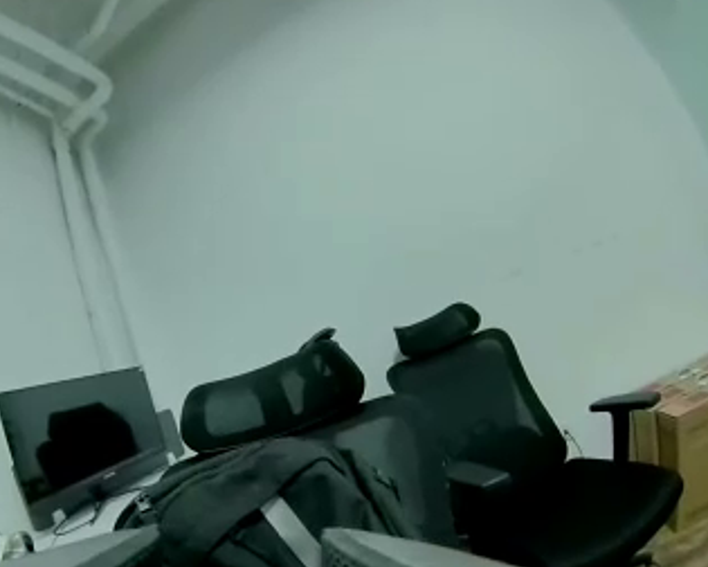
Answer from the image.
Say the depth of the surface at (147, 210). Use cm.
It's about 169.7 cm away.
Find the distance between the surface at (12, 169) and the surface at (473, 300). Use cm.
Estimated: 224.6 cm.
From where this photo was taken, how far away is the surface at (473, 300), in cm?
152.4 cm.
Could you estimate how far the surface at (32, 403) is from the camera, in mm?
The surface at (32, 403) sits about 645 mm away.
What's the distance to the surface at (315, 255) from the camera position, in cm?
Roughly 160.0 cm from the viewpoint.
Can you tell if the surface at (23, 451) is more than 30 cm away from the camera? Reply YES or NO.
YES
